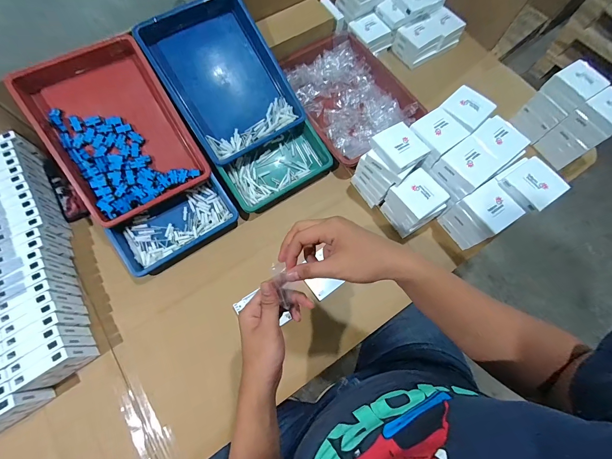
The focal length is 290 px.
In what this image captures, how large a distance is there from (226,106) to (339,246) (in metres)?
0.48

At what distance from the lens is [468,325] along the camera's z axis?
347 mm

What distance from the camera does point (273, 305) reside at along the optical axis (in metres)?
0.37

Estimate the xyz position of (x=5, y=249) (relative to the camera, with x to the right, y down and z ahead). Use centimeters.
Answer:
(-55.2, 3.7, 53.3)

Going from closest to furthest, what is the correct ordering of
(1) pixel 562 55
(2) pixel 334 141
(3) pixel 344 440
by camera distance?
(3) pixel 344 440
(2) pixel 334 141
(1) pixel 562 55

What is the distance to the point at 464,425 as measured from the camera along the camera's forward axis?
9.61 inches

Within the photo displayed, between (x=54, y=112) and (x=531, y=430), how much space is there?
82.1 centimetres

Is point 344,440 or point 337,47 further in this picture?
point 337,47

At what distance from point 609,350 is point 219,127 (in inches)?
27.42

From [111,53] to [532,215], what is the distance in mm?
1853

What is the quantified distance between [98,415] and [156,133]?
547 millimetres

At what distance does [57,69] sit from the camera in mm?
538

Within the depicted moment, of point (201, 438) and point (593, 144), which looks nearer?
point (201, 438)

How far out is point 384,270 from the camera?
33.2 cm

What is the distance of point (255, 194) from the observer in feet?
2.15

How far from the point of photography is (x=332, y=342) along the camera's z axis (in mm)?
561

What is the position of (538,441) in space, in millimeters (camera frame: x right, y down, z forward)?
(167, 152, 208)

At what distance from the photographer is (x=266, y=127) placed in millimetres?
668

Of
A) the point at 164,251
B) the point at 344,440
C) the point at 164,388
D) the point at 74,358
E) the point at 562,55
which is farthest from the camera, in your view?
the point at 562,55

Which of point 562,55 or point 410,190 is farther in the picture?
point 562,55

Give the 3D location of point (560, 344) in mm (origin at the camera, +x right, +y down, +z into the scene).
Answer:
(295, 134, 336)

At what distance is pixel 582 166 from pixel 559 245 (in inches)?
41.16

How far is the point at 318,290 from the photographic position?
1.953 feet
